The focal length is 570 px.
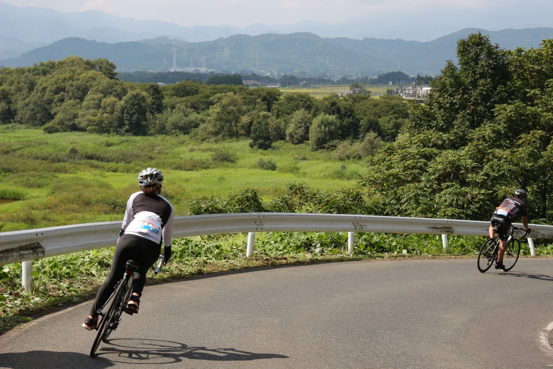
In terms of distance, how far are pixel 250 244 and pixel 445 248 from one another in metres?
6.14

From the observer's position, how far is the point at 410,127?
35062mm

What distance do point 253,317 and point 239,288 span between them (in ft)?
4.92

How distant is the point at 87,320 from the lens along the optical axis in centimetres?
500

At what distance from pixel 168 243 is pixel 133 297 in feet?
2.25

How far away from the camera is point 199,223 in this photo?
380 inches

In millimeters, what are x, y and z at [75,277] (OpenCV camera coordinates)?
(-2757, 1279, 7836)

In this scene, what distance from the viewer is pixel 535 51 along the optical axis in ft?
107

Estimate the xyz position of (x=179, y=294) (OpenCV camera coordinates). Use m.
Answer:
(-1.27, 1.45, 7.51)

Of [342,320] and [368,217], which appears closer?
[342,320]

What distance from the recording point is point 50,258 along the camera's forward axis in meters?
8.66

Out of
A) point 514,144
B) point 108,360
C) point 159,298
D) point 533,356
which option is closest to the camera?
point 108,360

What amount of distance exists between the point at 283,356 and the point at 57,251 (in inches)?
138

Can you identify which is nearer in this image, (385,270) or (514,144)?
(385,270)

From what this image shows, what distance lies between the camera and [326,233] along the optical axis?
1312 cm

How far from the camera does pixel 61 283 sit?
7504 mm

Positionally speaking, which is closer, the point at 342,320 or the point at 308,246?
the point at 342,320

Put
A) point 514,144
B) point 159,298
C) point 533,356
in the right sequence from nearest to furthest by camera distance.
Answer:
point 533,356 < point 159,298 < point 514,144

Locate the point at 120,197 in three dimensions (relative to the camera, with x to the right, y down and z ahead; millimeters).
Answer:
(-16942, 1376, 62094)

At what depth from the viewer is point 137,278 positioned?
5074 millimetres

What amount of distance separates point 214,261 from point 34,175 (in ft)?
240

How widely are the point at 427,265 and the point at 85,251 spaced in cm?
666

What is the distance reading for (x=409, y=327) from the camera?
675cm
